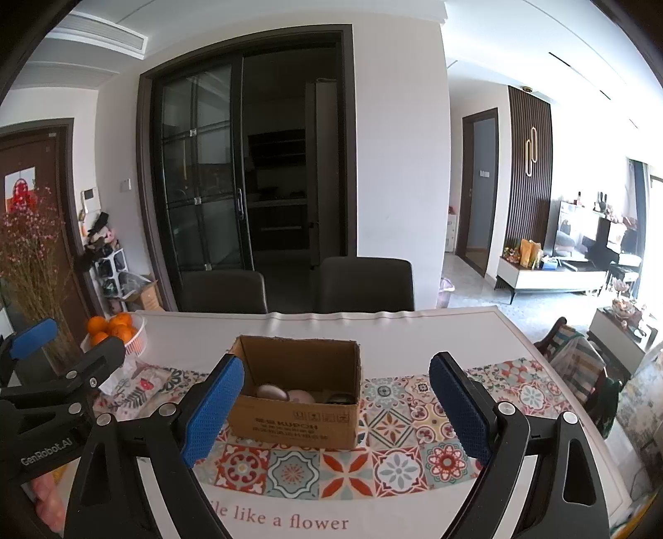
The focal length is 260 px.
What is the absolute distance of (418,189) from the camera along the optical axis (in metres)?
1.457

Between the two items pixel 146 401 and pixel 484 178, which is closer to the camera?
pixel 146 401

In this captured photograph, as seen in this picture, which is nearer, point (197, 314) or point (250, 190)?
point (197, 314)

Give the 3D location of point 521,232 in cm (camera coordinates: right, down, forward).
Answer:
(209.7, -60.0, 228.6)

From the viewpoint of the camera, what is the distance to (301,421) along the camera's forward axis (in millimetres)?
356

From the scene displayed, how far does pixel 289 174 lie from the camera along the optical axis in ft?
11.006

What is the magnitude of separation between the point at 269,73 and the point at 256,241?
2.438 metres

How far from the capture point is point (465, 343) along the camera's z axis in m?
0.665

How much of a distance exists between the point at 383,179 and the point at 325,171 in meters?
0.424

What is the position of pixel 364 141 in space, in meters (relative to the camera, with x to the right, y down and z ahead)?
(0.171, -0.846, 1.328)

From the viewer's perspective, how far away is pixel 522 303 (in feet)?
7.223

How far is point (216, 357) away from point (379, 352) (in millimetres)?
449

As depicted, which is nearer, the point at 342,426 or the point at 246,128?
the point at 342,426

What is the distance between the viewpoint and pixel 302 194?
137.18 inches

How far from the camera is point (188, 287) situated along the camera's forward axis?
2.934ft

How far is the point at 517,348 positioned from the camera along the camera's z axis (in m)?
0.608

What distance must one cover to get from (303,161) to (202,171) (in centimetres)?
206.2

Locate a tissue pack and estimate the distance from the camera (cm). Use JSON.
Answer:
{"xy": [133, 386], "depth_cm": 42.7}
